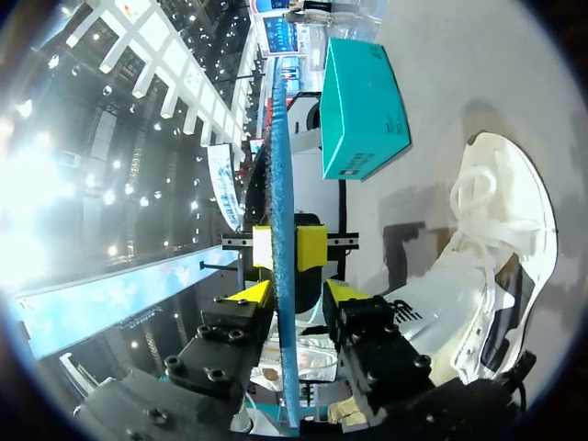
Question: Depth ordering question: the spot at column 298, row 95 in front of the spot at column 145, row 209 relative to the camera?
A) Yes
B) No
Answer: A

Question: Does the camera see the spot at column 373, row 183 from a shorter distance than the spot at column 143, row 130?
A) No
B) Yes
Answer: B

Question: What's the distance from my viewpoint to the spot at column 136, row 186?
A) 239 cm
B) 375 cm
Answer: B

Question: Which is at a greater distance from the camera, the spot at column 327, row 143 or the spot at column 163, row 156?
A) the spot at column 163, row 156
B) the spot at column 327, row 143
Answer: A

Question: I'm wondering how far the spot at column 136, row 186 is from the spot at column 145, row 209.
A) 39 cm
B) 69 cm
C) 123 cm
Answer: B

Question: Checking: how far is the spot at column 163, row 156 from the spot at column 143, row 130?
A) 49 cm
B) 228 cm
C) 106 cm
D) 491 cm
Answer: C

